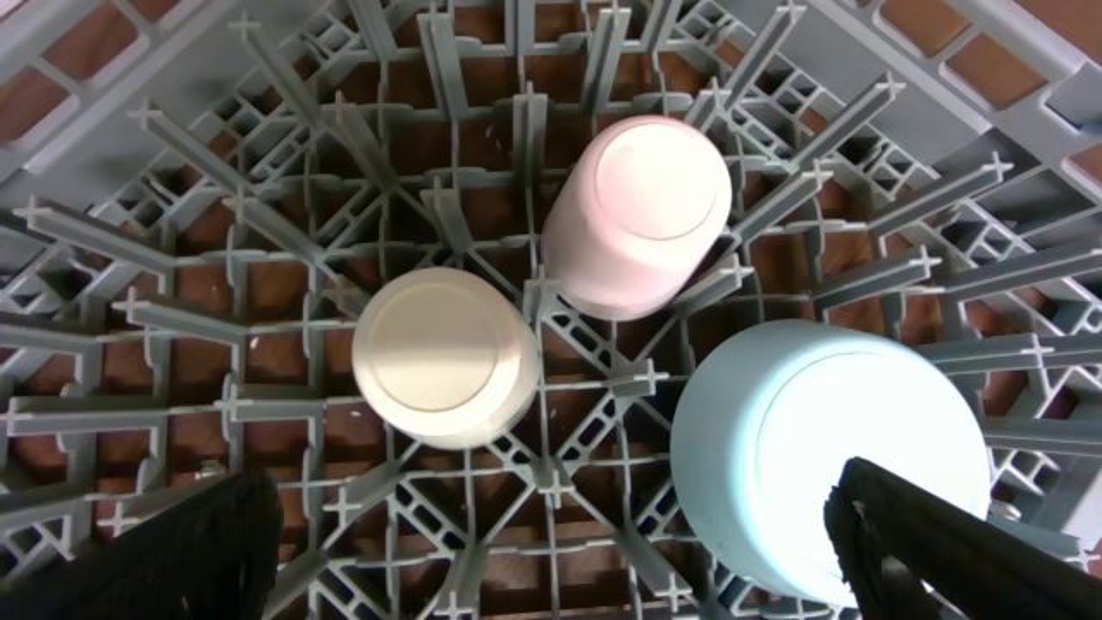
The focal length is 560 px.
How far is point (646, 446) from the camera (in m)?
0.285
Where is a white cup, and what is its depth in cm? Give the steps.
Position in the image: (445, 355)
Edge pixels: (388, 421), (502, 296)
Size in the image = √((502 - 388)² + (421 - 296)²) = 169 px
Actual size ≈ 5.7 cm
Distance = focal length × actual size / size in the image = 560 × 5.7 / 169 = 18.9 cm
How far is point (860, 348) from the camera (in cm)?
20.4
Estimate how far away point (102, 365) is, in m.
0.283
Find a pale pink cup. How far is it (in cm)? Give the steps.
Position in the image: (641, 212)
Edge pixels: (572, 176), (699, 261)
Size in the image = √((699 - 572)² + (261 - 176)²) = 153 px
Actual size ≈ 5.7 cm
Distance = focal length × actual size / size in the image = 560 × 5.7 / 153 = 20.9 cm
